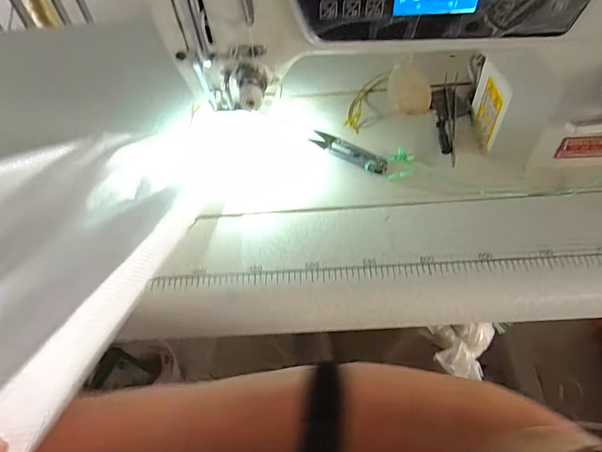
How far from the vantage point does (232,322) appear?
34.8cm

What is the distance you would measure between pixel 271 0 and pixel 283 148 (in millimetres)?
174

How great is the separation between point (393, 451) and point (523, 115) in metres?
0.31

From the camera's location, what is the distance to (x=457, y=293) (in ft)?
1.15

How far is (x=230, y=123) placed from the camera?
1.489ft

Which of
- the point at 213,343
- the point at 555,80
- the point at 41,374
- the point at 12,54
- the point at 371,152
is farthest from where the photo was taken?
the point at 213,343

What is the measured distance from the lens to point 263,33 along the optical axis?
0.31 meters

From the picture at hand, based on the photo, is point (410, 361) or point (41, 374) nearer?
point (41, 374)

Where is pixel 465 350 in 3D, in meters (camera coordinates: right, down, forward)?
(0.195, 0.148, 0.497)

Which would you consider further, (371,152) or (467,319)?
(371,152)

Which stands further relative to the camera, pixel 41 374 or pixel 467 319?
pixel 467 319

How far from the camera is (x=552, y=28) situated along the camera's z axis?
29.7cm

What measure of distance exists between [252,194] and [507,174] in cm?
25.0

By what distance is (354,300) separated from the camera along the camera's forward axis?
35.1 cm

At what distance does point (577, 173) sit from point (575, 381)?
62.0 cm

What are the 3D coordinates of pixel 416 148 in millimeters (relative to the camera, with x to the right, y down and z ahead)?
(118, -79, 430)

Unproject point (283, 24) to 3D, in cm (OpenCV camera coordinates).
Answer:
(-1.3, -14.6, 30.4)

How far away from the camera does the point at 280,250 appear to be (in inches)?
14.85

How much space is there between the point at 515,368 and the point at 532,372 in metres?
0.04

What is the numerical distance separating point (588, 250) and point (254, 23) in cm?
32.3

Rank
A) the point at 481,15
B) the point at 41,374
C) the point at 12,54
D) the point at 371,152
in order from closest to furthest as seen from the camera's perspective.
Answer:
1. the point at 41,374
2. the point at 481,15
3. the point at 371,152
4. the point at 12,54

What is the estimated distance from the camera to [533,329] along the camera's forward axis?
829 millimetres

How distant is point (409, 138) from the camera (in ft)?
1.45
